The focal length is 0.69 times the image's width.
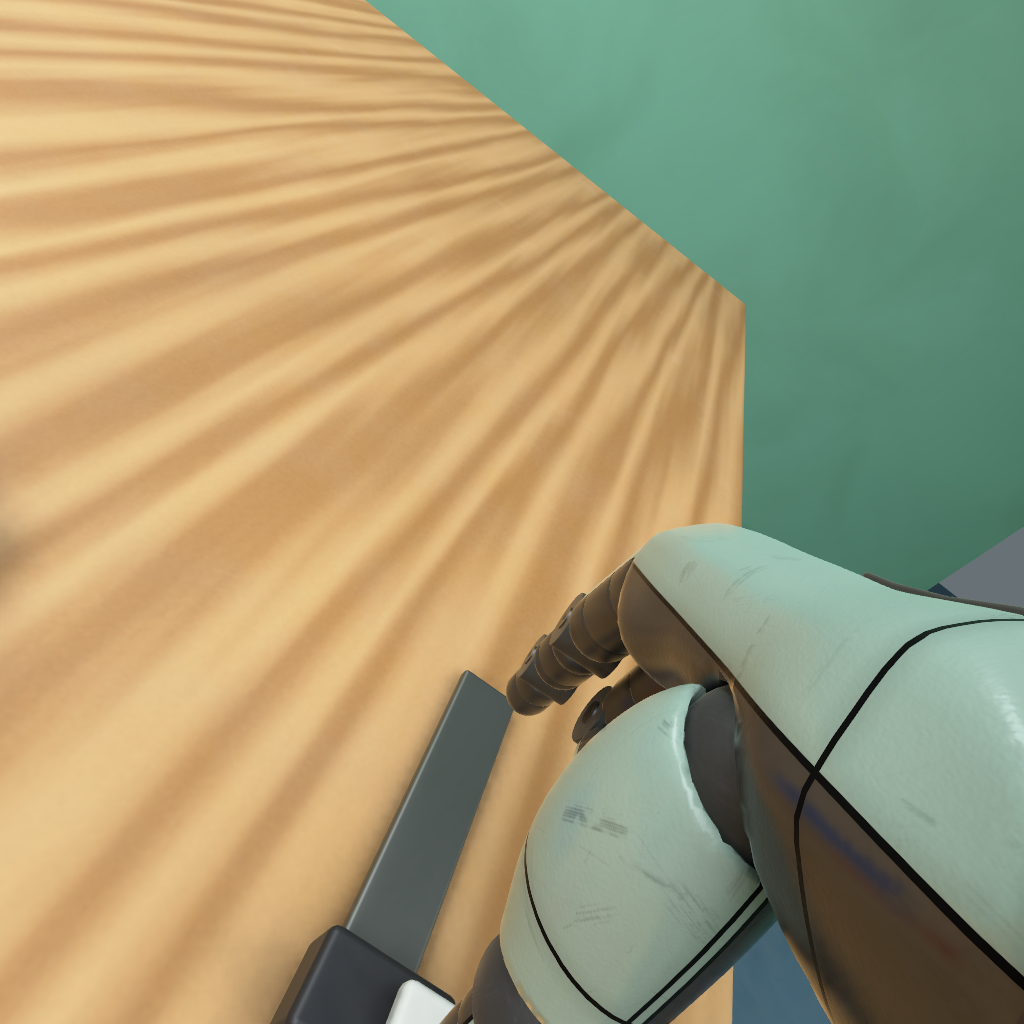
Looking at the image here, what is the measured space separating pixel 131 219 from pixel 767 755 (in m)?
0.455

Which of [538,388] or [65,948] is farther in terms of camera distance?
[538,388]

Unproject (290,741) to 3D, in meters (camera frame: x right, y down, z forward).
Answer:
(-0.080, 0.082, 0.259)

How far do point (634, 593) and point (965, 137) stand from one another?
80.92 inches

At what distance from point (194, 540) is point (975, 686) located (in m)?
0.286

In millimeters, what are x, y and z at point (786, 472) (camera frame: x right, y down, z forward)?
(838, -121, 2203)

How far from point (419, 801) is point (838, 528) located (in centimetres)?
224.7

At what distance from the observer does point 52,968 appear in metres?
0.185

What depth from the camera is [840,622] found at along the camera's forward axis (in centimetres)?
7.7

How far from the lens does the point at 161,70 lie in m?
0.550

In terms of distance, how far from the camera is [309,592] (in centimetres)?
30.7

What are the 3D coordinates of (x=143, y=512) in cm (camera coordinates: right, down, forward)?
(-14.7, 0.0, 28.8)

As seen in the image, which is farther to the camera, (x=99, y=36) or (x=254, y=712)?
(x=99, y=36)

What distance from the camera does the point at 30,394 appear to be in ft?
0.967

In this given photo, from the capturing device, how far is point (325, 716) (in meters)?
0.273

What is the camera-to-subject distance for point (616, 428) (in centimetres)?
58.0

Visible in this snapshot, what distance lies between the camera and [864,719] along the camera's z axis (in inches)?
2.57

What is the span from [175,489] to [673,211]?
6.190ft

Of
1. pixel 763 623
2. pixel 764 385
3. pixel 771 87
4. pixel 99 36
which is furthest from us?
pixel 764 385

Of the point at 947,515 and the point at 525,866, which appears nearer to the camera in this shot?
the point at 525,866

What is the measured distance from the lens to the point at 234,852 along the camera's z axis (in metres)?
0.226

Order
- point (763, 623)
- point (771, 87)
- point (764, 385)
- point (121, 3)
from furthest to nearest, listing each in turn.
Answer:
point (764, 385) → point (771, 87) → point (121, 3) → point (763, 623)

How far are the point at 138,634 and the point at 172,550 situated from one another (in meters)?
0.041
